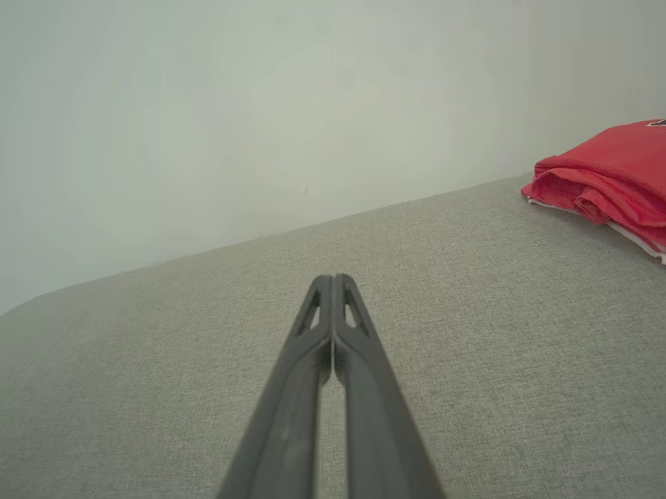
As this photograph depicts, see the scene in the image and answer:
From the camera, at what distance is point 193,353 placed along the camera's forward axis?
28.1 centimetres

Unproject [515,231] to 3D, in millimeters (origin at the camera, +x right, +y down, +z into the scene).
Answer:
(170, -17, 311)

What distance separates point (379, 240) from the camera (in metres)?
0.37

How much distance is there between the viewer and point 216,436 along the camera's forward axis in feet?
0.68

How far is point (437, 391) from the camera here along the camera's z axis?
192 mm

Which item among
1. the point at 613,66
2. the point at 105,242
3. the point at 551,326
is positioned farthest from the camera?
the point at 105,242

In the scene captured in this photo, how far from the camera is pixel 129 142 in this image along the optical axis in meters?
0.63

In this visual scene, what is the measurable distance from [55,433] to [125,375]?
0.06 m

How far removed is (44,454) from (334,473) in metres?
0.22

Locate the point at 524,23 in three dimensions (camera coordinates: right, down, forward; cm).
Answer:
(28.8, -34.1, 51.6)

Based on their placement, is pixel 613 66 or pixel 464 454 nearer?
pixel 464 454

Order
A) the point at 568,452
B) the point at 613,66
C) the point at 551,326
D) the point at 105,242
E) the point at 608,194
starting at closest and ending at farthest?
the point at 568,452, the point at 551,326, the point at 608,194, the point at 613,66, the point at 105,242

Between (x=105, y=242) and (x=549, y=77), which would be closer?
(x=549, y=77)

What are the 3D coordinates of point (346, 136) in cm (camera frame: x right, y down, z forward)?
(2.4, -19.7, 60.7)

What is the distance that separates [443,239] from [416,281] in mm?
72

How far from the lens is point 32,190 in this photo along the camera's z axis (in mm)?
679

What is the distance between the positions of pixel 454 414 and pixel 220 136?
59.1cm

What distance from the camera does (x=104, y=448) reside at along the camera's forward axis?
0.22 metres

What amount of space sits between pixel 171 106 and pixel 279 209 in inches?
9.77

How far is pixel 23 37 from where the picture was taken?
56.7 cm

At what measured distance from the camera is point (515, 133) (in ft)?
1.92

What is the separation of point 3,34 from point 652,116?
3.564 ft

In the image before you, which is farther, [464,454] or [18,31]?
[18,31]
